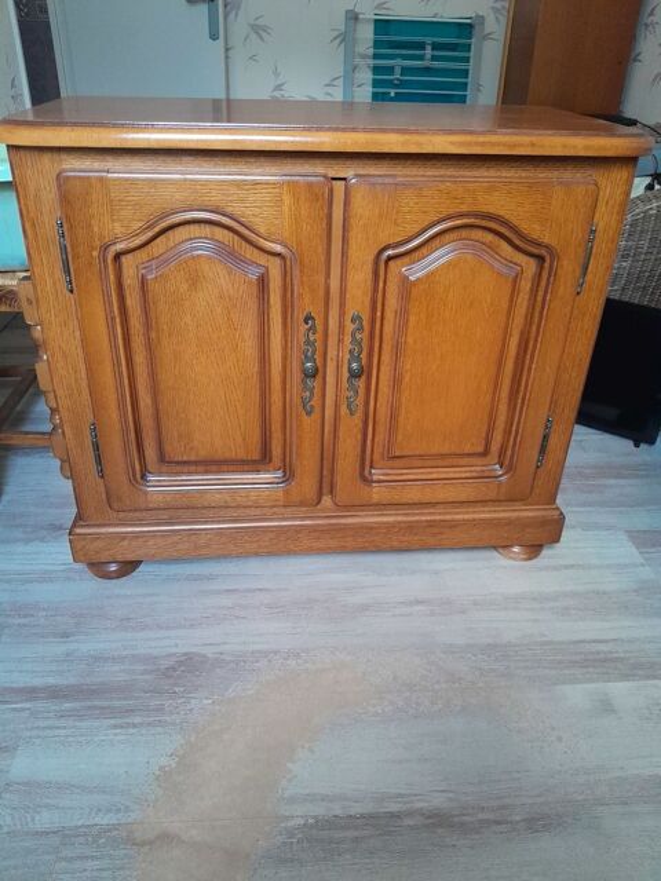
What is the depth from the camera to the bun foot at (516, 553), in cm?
138.5
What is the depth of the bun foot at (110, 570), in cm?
130.2
